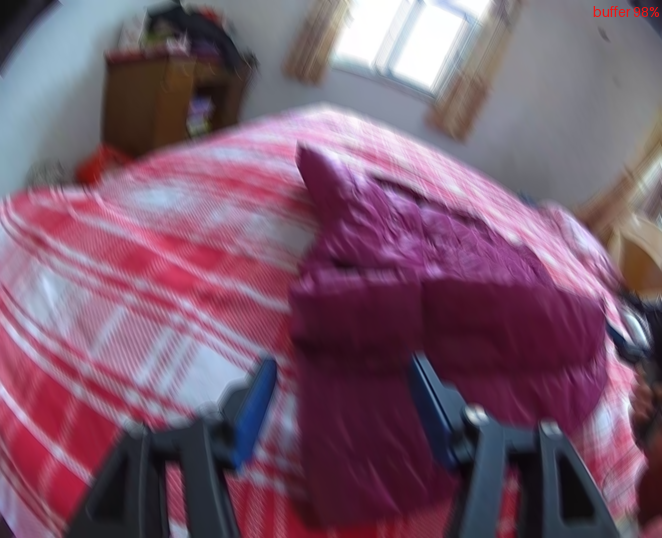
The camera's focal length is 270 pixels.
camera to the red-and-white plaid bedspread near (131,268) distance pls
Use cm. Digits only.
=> 16.0
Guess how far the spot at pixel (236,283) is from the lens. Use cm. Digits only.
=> 19.3
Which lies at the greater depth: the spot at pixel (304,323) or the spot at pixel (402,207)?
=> spot at pixel (402,207)
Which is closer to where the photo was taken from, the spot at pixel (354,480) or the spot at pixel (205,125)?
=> spot at pixel (354,480)
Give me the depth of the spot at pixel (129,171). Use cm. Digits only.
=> 26.5
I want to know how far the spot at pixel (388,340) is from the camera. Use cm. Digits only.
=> 15.5
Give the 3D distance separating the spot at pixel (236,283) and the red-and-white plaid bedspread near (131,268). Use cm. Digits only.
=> 8.5
